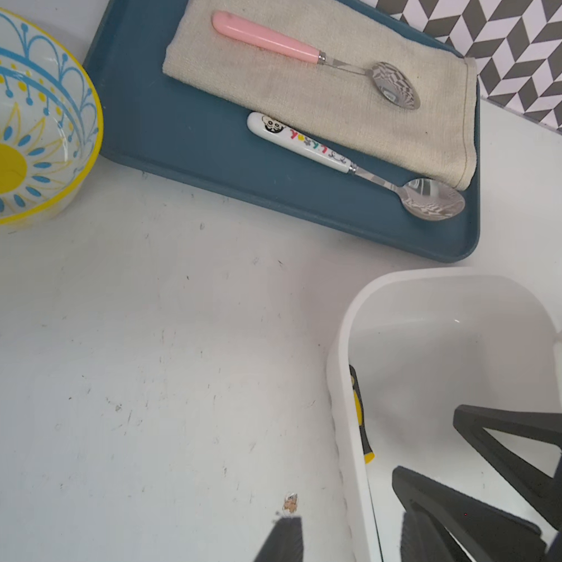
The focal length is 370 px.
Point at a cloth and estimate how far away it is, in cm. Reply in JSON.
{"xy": [326, 101], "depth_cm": 32.5}
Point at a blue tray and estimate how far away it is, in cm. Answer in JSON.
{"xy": [177, 133], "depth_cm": 28.5}
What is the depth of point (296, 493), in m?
0.25
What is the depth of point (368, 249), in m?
0.32
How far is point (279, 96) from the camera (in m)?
0.31
